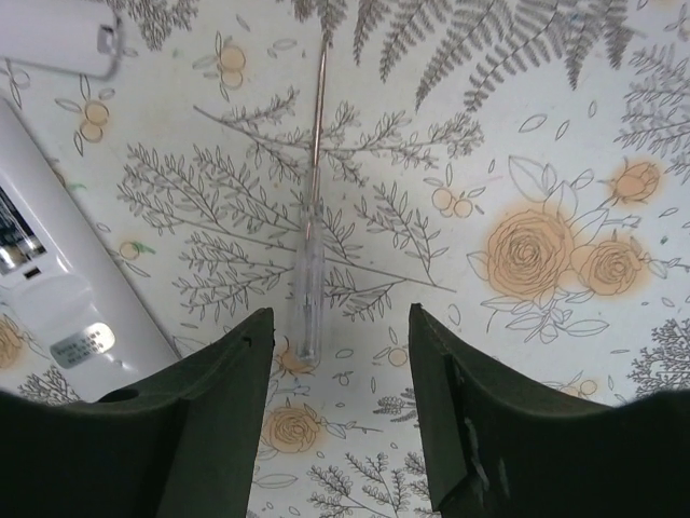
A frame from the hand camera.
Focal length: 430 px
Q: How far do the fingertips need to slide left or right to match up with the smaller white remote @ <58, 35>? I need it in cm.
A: 10.8 centimetres left
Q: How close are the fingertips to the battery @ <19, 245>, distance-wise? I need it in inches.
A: 5.1 inches
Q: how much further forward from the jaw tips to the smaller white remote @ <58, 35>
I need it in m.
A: 0.087 metres
